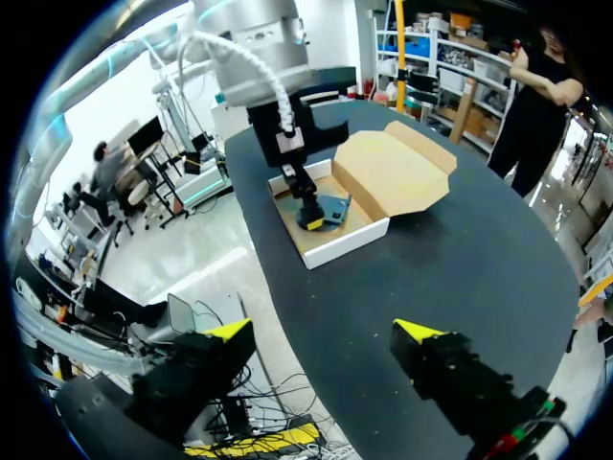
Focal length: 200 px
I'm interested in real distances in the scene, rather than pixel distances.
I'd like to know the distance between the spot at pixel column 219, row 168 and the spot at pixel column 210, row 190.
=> 8.4 inches.
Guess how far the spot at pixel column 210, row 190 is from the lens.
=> 60.4 inches.
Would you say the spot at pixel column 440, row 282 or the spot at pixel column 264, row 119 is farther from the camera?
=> The spot at pixel column 440, row 282.
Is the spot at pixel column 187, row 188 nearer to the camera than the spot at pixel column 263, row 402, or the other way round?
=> The spot at pixel column 263, row 402.
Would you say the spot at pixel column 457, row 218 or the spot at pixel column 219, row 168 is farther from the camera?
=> The spot at pixel column 219, row 168.
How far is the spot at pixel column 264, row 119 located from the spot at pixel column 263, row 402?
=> 39.7 inches.
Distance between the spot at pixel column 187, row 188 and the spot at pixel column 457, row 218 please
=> 71.4 inches.
